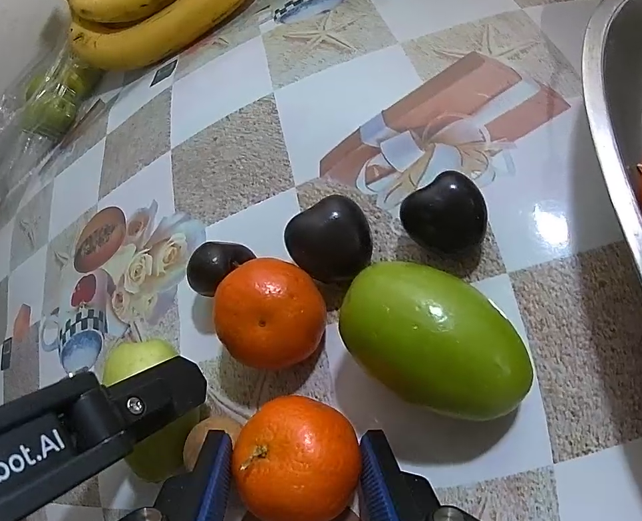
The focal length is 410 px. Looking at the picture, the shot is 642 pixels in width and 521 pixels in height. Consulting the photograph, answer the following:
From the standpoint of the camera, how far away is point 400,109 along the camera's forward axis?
15.8cm

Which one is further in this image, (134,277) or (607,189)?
(134,277)

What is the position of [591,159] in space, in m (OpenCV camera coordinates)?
(0.096, -0.041, 0.120)

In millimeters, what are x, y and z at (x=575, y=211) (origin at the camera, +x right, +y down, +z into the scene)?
(85, -20, 117)

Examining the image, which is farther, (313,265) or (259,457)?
(313,265)

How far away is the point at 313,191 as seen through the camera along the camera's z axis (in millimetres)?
161

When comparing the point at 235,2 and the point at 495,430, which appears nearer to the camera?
the point at 495,430

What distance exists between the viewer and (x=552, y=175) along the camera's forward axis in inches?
4.90

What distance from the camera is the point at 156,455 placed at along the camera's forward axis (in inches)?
4.86

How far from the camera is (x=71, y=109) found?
11.78 inches

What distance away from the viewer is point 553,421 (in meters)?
0.098

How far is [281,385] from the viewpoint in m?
0.138

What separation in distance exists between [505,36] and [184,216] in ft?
0.569

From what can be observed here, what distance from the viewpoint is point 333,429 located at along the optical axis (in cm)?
10.2

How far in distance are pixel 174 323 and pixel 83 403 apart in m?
0.091

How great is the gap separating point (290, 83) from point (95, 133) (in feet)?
0.571

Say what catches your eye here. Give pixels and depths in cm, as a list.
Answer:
- long green fruit (434, 339): 9.3 cm

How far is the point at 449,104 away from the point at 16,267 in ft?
1.057
